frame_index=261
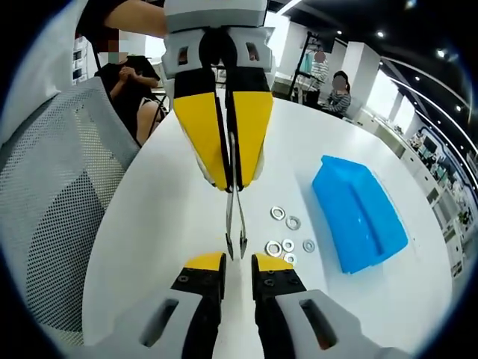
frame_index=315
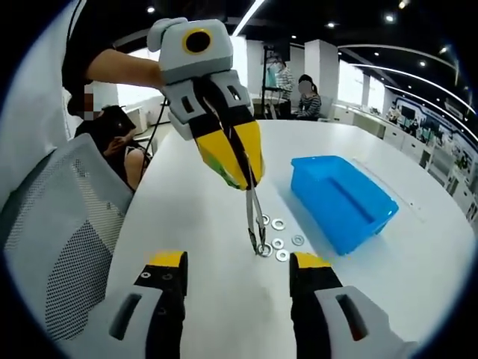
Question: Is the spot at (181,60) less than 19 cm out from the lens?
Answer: yes

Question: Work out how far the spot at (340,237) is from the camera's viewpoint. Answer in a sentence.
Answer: The z-distance from the camera to the spot at (340,237) is 15 cm.

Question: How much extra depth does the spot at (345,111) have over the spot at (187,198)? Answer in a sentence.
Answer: Measured from the camera, the spot at (345,111) sits behind the spot at (187,198) by 208 cm.

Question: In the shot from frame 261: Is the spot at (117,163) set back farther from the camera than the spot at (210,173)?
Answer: yes

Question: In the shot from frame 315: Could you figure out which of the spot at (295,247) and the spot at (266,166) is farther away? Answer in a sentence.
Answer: Depth comparison of the spot at (295,247) and the spot at (266,166): the farther is the spot at (266,166).

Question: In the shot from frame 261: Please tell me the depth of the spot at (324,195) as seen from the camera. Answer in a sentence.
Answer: The estimated depth of the spot at (324,195) from the camera is 20 cm.

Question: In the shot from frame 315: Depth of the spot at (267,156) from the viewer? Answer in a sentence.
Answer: The picture puts the spot at (267,156) at a depth of 38 cm.

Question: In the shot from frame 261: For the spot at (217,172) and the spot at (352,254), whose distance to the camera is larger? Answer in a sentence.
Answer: Of the spot at (217,172) and the spot at (352,254), the one sitting further away is the spot at (352,254).

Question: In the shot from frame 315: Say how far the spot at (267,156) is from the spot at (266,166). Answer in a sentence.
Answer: The Euclidean distance from the spot at (267,156) to the spot at (266,166) measures 5 cm.

